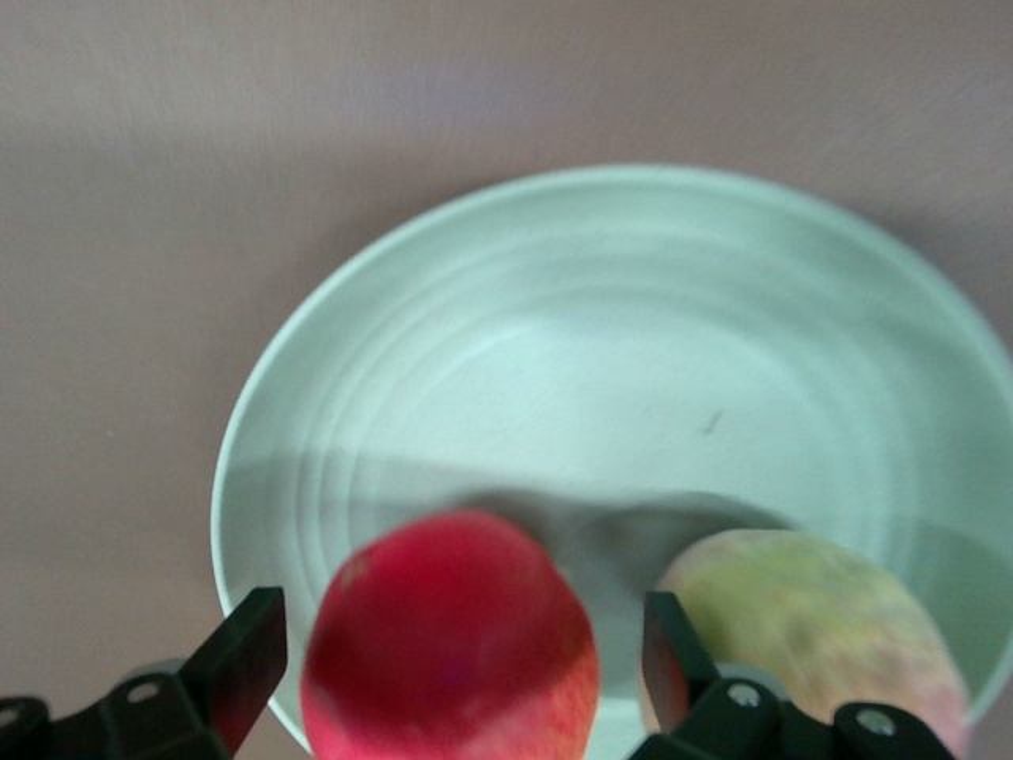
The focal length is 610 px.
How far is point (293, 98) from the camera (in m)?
0.160
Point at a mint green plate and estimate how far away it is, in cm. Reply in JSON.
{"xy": [635, 333], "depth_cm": 16.9}
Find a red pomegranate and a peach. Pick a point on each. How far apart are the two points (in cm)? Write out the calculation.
Red pomegranate: at (451, 642), depth: about 13.0 cm
Peach: at (808, 626), depth: about 13.6 cm
Offset in the image plane: about 7.9 cm
Depth offset = 13.6 - 13.0 = 0.6 cm
Distance = sqrt(offset in the image plane^2 + depth offset^2) = sqrt(7.9^2 + 0.6^2) = 7.9 cm
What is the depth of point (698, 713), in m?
0.100
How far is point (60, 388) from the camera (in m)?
0.191
